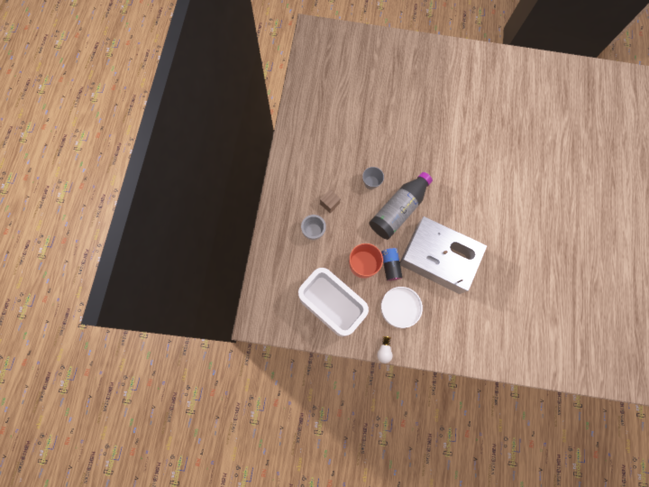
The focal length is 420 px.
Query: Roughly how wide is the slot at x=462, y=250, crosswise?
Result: About 2.5 centimetres
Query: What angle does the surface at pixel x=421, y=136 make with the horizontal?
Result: About 0°
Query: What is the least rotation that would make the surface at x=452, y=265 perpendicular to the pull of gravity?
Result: About 0°
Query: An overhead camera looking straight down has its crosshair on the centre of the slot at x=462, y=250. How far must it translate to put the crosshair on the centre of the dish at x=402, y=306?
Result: About 16.0 centimetres
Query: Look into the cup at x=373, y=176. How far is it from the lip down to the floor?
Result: About 3.1 centimetres
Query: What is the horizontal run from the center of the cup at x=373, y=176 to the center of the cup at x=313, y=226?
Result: About 16.6 centimetres
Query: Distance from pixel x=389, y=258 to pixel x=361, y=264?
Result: About 6.1 centimetres
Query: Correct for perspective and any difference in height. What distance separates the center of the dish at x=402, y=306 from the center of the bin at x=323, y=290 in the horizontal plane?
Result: About 13.9 centimetres
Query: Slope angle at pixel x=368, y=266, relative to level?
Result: About 0°
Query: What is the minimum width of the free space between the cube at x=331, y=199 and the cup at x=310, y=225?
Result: About 2.8 centimetres
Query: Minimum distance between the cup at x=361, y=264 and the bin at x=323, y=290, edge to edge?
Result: About 3.4 centimetres
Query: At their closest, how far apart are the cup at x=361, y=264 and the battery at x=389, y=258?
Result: About 0.8 centimetres
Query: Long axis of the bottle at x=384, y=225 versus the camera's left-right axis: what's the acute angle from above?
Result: About 48°
